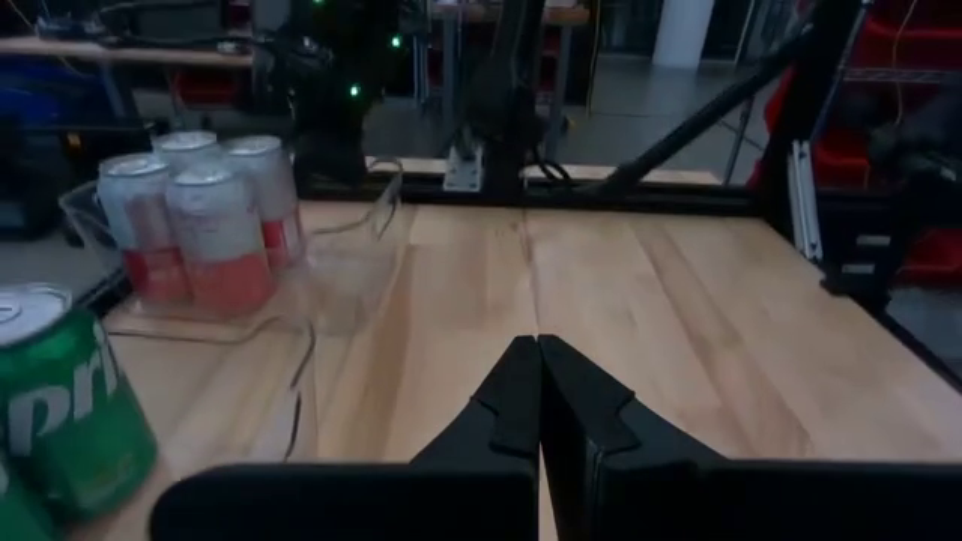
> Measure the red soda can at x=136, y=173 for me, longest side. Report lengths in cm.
13.1
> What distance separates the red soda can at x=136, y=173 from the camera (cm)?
41.3
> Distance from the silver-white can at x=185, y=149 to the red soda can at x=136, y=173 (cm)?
4.6
